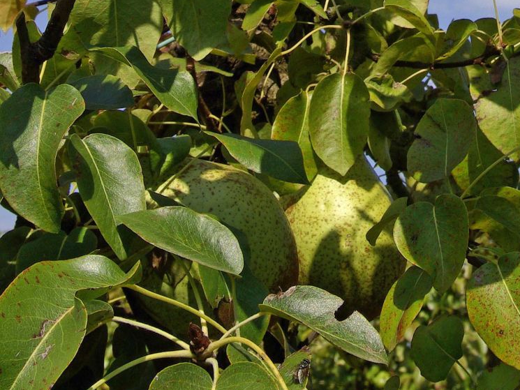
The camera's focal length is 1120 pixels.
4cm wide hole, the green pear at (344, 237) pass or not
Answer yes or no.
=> no
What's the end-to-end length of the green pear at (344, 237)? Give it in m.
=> ~0.094m
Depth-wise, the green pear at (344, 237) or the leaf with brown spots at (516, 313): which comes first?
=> the leaf with brown spots
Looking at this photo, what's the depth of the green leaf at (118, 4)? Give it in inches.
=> ~24.1in
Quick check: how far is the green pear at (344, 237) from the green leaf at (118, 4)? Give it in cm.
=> ~19.6cm
